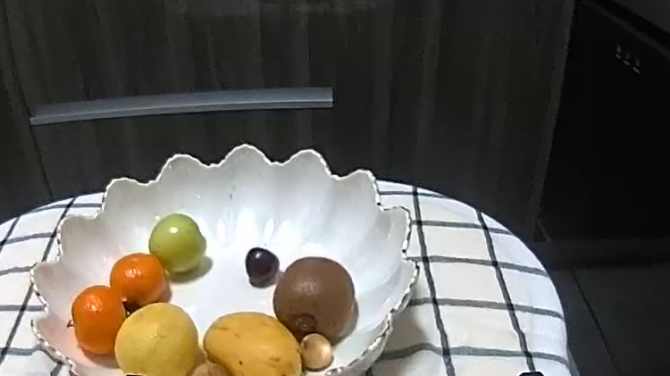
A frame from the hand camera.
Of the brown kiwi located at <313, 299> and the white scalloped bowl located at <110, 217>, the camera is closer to the brown kiwi.
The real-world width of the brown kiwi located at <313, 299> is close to sixty millimetres.
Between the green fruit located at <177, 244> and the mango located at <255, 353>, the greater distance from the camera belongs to the green fruit.
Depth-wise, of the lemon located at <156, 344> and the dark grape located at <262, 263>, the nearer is the lemon.
